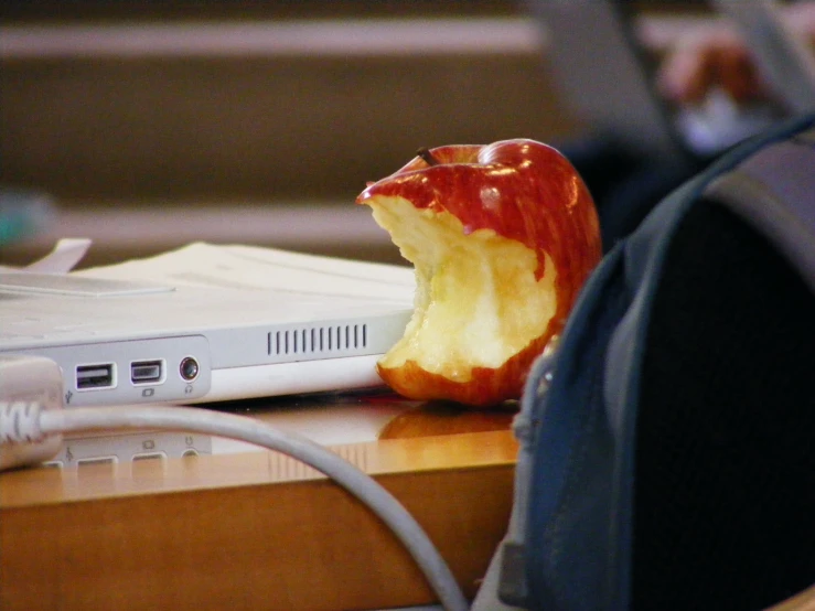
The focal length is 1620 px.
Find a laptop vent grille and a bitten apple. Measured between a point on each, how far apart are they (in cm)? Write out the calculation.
Laptop vent grille: pixel (319, 340), depth ≈ 51.3 cm
Bitten apple: pixel (484, 265), depth ≈ 49.8 cm
Difference across the image ≈ 5.7 cm
Depth difference = 51.3 − 49.8 = 1.5 cm
Distance = √(difference across the image² + depth difference²) = √(5.7² + 1.5²) = 5.9 cm
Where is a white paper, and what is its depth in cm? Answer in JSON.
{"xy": [263, 272], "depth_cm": 61.6}
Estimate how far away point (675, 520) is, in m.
0.387
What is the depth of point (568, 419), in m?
0.401
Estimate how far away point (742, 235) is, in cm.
39.6
